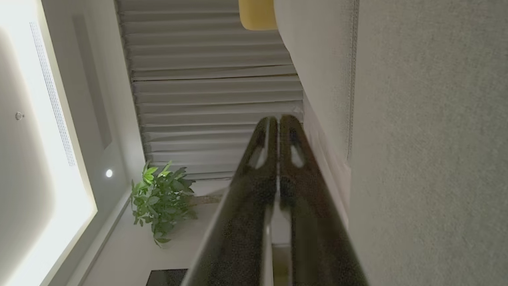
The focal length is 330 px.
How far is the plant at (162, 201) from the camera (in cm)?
340.8
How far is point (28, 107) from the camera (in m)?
2.813
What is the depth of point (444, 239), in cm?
20.4
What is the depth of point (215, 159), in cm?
426.4
